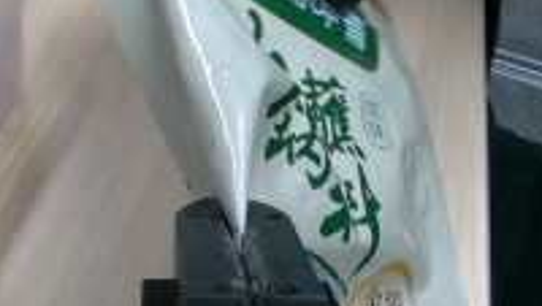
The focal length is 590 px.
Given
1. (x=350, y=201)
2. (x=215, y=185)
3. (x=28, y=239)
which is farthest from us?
(x=28, y=239)

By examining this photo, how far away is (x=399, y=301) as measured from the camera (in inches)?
6.50

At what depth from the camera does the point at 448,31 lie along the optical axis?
33.1 cm

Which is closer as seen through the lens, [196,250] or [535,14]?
[196,250]

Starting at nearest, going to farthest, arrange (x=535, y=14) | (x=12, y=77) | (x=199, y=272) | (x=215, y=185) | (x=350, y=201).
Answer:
(x=199, y=272), (x=215, y=185), (x=350, y=201), (x=12, y=77), (x=535, y=14)

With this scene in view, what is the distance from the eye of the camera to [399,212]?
17.3 centimetres

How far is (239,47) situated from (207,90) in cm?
2.1

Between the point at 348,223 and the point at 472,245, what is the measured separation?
113mm

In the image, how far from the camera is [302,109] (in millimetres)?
150

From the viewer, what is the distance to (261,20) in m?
0.155

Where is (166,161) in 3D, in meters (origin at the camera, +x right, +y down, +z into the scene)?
(-0.043, 0.003, 0.237)

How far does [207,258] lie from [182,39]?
0.041m

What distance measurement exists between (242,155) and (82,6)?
0.214 metres

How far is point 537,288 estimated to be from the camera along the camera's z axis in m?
0.302

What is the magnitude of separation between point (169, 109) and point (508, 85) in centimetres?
120.5

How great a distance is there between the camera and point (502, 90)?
121.1cm

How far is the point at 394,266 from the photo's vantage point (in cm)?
16.6

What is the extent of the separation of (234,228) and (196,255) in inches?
0.58

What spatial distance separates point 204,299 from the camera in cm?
7.8

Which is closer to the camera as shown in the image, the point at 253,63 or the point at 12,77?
the point at 253,63

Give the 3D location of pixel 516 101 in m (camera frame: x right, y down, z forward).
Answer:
(0.450, -0.092, 1.197)

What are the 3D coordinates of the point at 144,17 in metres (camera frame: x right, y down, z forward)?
(-0.024, -0.026, 0.113)

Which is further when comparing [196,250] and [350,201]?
[350,201]
